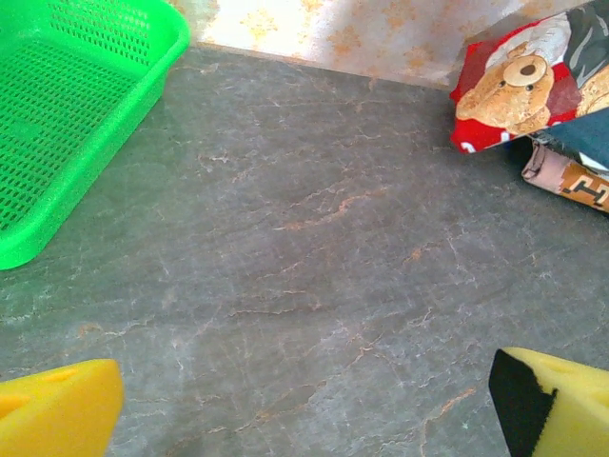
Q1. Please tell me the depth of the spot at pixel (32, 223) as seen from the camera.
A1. It's roughly 27.9 centimetres from the lens.

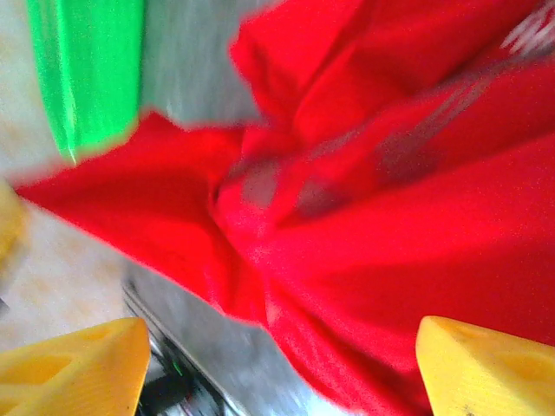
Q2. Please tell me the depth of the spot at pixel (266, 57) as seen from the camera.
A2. It's roughly 23.2 centimetres from the lens.

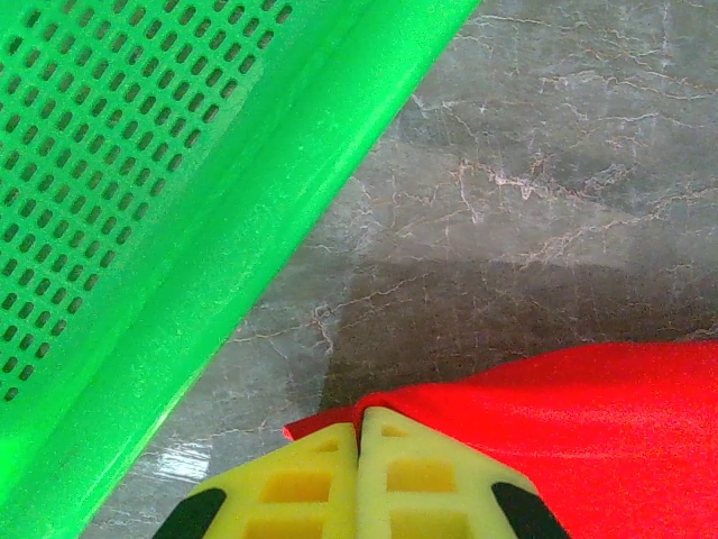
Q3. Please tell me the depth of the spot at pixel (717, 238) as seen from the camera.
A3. It's roughly 21.4 centimetres from the lens.

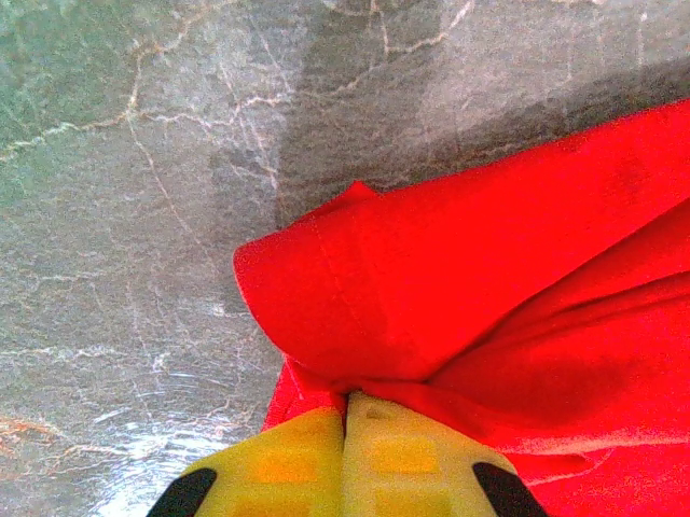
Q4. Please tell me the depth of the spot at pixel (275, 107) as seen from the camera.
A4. It's roughly 6.9 centimetres from the lens.

